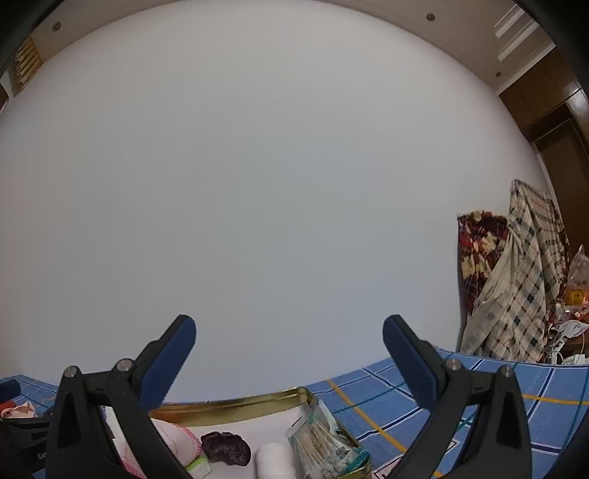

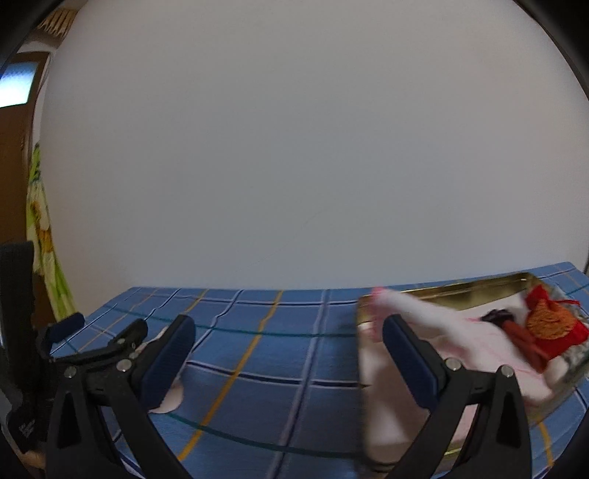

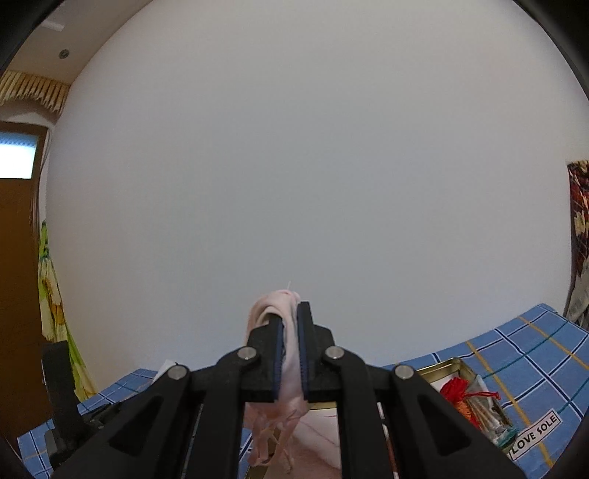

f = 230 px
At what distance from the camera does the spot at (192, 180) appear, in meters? 0.395 m
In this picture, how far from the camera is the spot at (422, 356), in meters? 0.333 m
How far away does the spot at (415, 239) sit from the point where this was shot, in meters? 0.315 m
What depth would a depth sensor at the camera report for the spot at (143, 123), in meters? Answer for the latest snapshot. 0.394 m
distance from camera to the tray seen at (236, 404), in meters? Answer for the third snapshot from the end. 0.270 m
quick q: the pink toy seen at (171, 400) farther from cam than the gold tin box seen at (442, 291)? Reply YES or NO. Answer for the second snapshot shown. NO
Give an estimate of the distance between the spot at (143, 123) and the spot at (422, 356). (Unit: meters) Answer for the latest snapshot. 0.792 m
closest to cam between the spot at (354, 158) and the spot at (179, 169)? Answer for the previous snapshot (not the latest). the spot at (354, 158)
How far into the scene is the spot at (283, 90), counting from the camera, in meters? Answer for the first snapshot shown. 0.411 m
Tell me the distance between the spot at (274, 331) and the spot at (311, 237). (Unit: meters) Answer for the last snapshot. 0.273 m
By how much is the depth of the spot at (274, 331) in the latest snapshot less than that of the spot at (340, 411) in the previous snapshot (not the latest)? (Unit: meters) 0.070 m
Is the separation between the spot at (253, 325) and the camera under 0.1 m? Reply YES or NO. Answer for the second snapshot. NO
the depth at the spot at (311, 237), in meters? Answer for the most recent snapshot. 0.361 m
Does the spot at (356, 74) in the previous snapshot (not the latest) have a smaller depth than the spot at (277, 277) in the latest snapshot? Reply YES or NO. YES
